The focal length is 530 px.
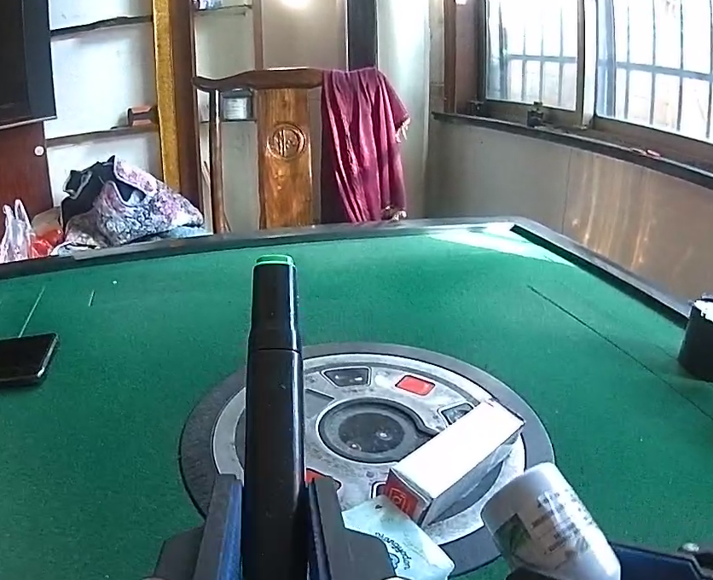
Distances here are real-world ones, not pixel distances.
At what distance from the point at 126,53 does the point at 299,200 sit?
121.9 cm

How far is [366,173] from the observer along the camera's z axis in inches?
50.32

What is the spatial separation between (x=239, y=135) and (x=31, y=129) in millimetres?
874

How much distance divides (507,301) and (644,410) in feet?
0.660

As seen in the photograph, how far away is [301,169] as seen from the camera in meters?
1.287

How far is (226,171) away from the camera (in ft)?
6.983

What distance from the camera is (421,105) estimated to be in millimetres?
1991

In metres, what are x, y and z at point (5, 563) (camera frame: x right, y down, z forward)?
(-0.166, 0.129, 0.185)

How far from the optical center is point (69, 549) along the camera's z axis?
20.3cm

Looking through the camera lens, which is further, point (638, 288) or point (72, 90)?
point (72, 90)

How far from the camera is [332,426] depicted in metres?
0.313

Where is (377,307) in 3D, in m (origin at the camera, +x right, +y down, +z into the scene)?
(0.019, 0.016, 0.485)

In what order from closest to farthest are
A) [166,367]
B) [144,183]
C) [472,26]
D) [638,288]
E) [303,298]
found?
[166,367] < [303,298] < [638,288] < [144,183] < [472,26]

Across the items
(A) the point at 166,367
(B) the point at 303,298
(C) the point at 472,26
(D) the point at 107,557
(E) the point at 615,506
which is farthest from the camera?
(C) the point at 472,26

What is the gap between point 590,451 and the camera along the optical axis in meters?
0.299

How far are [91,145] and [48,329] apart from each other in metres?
1.840

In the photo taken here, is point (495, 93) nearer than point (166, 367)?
No

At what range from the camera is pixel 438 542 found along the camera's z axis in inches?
9.07

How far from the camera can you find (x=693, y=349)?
396 mm

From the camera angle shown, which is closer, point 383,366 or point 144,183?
point 383,366

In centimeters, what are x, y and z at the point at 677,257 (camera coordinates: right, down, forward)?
(85.1, -10.9, 120.0)

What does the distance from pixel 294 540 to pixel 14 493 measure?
0.223 meters

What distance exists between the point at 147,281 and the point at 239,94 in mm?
1678
